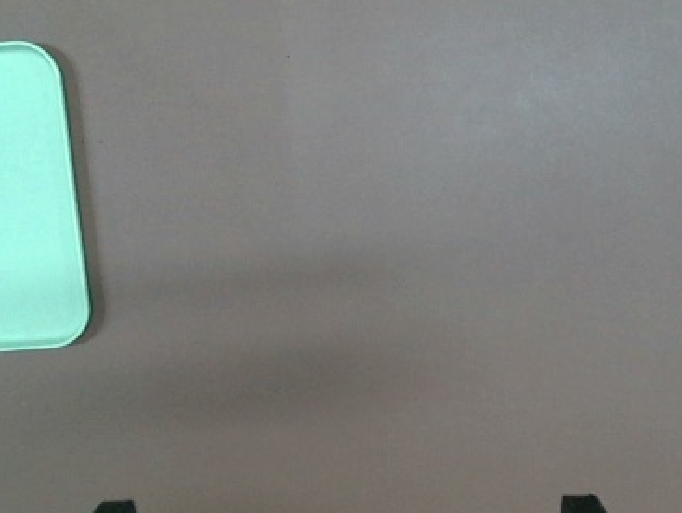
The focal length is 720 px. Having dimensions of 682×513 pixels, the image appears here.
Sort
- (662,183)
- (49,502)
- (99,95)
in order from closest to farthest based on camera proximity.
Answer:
1. (662,183)
2. (99,95)
3. (49,502)

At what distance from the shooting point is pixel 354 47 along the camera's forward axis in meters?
0.609

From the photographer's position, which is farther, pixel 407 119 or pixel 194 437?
pixel 194 437

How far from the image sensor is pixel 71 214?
64.8 centimetres

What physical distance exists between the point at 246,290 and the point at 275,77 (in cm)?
18.8

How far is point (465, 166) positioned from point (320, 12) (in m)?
0.179

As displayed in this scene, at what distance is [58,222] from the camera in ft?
2.132

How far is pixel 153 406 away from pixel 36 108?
28.1 centimetres

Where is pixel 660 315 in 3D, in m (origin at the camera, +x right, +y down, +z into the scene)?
(0.281, 0.052, 0.613)

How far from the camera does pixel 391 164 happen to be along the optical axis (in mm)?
619

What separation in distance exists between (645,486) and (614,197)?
265 millimetres

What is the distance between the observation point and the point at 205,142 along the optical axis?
2.078 feet

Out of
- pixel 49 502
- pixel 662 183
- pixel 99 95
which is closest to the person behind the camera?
pixel 662 183

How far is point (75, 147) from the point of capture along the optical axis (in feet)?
2.119

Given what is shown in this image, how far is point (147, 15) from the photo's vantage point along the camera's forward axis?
623 mm

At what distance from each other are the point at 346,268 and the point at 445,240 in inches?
3.53

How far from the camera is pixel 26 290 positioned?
2.167 feet

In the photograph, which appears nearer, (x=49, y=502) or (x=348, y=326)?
(x=348, y=326)

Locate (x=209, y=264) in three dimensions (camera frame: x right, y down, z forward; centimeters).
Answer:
(-11.5, 0.7, 64.8)

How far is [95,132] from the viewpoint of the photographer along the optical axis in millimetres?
642

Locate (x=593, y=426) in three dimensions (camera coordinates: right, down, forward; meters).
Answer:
(0.228, 0.153, 0.632)

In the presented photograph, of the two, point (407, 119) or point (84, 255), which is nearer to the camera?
point (407, 119)

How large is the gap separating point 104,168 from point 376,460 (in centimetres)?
35.5
